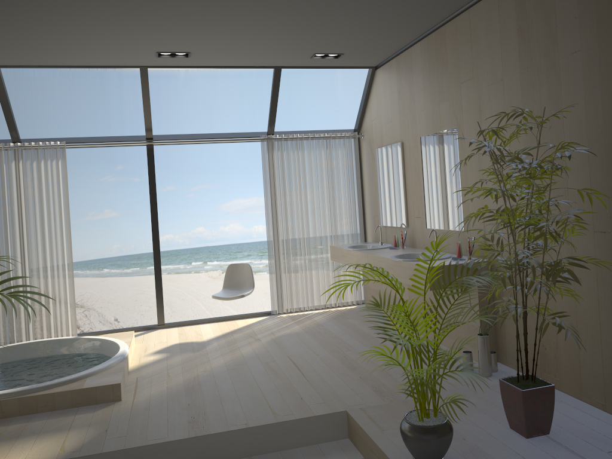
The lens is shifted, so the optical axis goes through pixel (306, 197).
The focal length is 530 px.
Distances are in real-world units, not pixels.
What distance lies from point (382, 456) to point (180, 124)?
14381 mm

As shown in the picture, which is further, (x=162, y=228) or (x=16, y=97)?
(x=162, y=228)

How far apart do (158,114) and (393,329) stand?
47.2 feet

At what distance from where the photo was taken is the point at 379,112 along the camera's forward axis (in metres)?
5.90

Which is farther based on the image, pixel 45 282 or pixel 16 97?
pixel 16 97

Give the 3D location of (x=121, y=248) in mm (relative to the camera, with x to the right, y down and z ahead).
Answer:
(-5372, 1491, 15414)

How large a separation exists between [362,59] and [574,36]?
106 inches

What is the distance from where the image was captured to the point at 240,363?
440cm

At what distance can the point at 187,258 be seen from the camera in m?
16.0

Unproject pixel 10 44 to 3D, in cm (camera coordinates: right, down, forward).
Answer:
(-243, -126, 435)

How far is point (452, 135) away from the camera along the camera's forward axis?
4.45 metres

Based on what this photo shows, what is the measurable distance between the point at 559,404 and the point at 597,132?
63.8 inches

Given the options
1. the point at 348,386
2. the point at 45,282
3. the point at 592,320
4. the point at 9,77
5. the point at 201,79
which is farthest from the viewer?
the point at 201,79

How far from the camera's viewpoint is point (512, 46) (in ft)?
11.9

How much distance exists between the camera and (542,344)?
11.5 feet

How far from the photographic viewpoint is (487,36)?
153 inches

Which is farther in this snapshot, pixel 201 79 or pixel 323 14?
pixel 201 79

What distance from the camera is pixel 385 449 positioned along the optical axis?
2748mm

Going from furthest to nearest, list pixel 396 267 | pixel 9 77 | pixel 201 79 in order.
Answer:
pixel 201 79, pixel 9 77, pixel 396 267

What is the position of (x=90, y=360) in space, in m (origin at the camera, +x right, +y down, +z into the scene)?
(-1.92, 1.45, 4.73)

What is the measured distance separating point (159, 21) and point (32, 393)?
2816 millimetres

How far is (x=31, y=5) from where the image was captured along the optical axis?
3.58m

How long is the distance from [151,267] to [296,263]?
10608 mm
